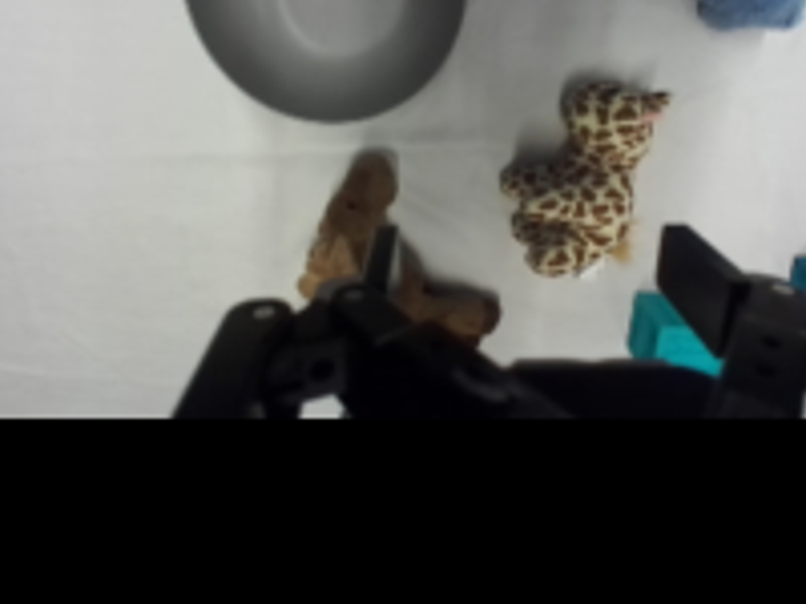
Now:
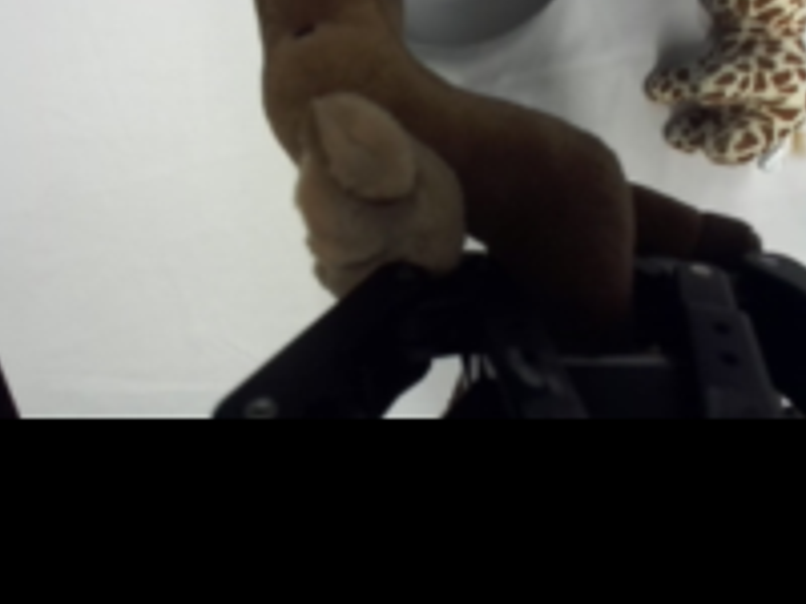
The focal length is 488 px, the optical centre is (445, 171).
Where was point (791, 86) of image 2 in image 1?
[607, 218]
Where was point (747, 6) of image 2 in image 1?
[588, 136]
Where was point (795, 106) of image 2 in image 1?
[608, 235]
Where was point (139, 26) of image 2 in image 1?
[1, 14]
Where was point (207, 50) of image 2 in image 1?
[75, 54]
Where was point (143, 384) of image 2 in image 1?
out of view
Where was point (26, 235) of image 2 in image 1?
out of view
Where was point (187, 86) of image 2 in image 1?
[48, 85]
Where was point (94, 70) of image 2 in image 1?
out of view
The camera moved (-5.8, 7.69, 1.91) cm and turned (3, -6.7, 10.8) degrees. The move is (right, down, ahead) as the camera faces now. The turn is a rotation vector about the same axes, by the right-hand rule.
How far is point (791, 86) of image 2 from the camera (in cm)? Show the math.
Same point in image 1: (607, 218)
Lens distortion: small
Without the rotation = (607, 218) rotated by (-3, 6.7, -10.8) degrees = (683, 208)
Disparity in y = 208 - 86 = 122 px
Pixels from centre = 208 - 171 = 37 px
Depth = (focal length * move down - pixels from centre * move ahead) / disparity = (488 * 7.69 - 37 * 1.91) / 122 = (3752.72 - 70.67) / 122 = 3682.05 / 122 = 30.2 cm
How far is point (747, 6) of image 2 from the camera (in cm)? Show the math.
Same point in image 1: (588, 136)
Lens distortion: small
Without the rotation = (588, 136) rotated by (-3, 6.7, -10.8) degrees = (644, 128)
Disparity in y = 128 - 6 = 122 px
Pixels from centre = 128 - 171 = -43 px
Depth = (focal length * move down - pixels from centre * move ahead) / disparity = (488 * 7.69 - (-43) * 1.91) / 122 = (3752.72 - (-82.13)) / 122 = 3834.85 / 122 = 31.4 cm
